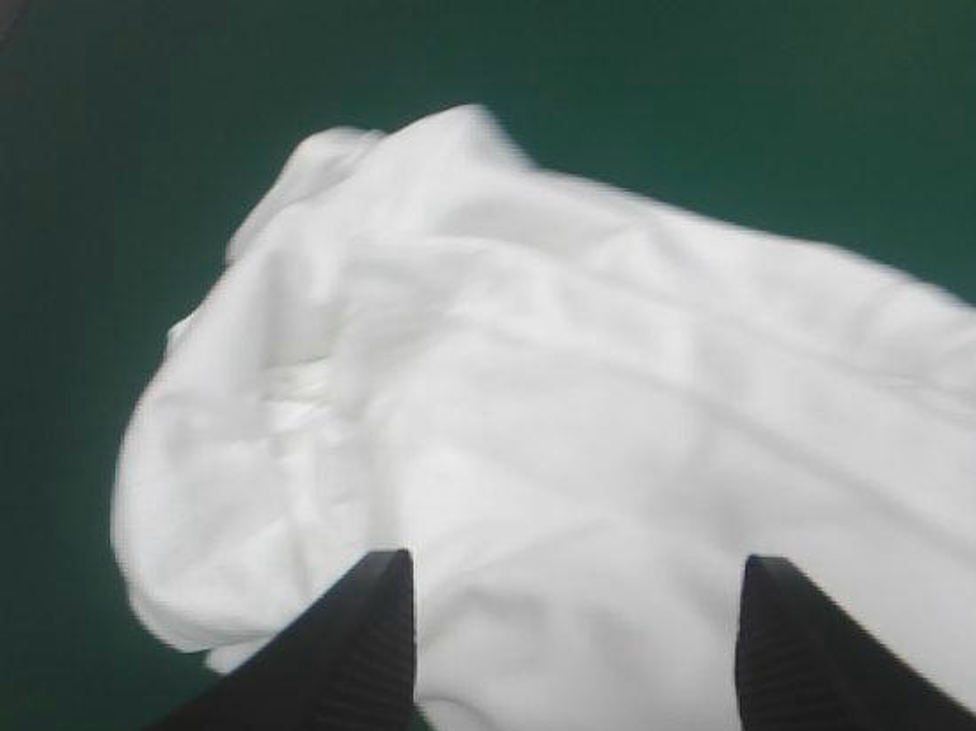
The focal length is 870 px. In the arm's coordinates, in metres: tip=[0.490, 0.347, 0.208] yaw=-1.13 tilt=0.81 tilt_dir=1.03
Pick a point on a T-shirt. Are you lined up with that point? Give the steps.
T-shirt: pixel (604, 462)
Spot straight below the gripper: (799, 632)
Offset right in the image ≈ -0.052 m
Offset up in the image ≈ 0.047 m
Image right, in the arm's axes = (cos(yaw), sin(yaw)) = (cos(-1.13), sin(-1.13)) = (0.427, -0.904)
Image up, in the arm's axes = (-sin(yaw), cos(yaw)) = (0.904, 0.427)
Move = offset right × image right + offset up × image up = -0.052 × (0.427, -0.904) + 0.047 × (0.904, 0.427) = (0.020, 0.067) m
Target = tip + move = (0.490, 0.347) + (0.020, 0.067) = (0.510, 0.414) m
Length of the move = √(0.020² + 0.067²) = 0.070 m
Lined up (within 0.02 m)? 0.070 ≥ 0.02, so no
